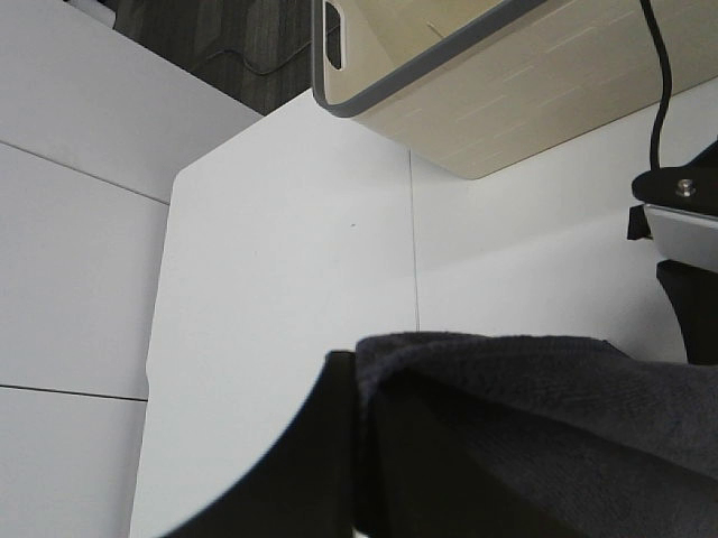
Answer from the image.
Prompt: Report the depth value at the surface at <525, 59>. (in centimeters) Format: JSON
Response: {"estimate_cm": 43.2}

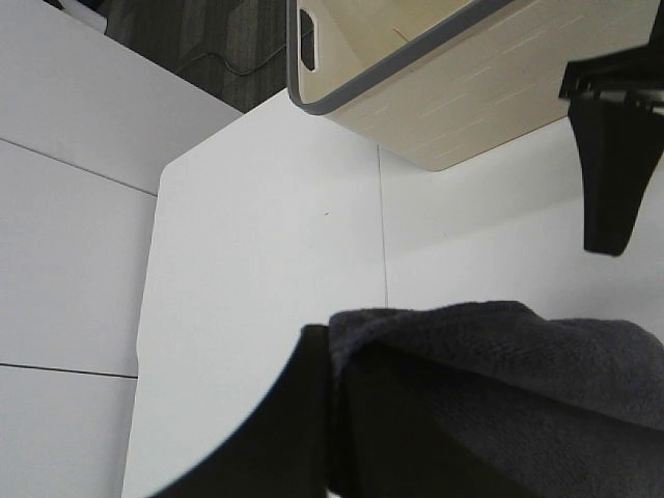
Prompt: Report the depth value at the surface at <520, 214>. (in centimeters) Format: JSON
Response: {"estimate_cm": 53.1}

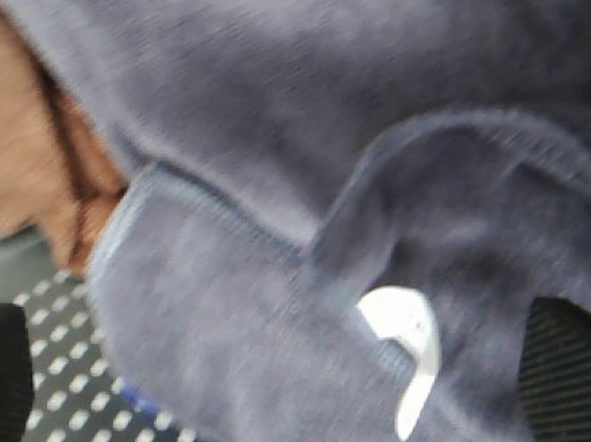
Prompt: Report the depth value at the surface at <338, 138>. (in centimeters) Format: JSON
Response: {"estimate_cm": 17.2}

